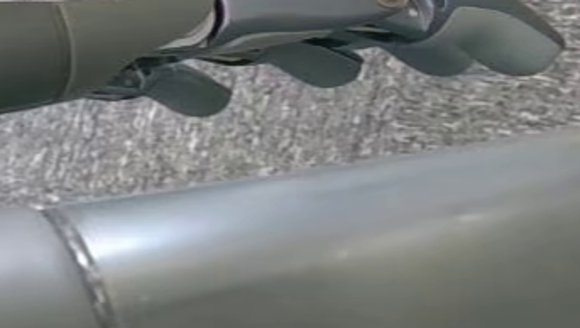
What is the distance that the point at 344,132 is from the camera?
0.693 meters

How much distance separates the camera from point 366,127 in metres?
0.688

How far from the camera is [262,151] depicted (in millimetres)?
715

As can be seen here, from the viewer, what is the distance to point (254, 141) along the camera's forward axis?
2.358ft

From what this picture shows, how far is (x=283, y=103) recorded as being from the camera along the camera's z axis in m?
0.714

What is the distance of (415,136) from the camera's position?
67.3cm

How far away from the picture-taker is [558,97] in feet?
2.127
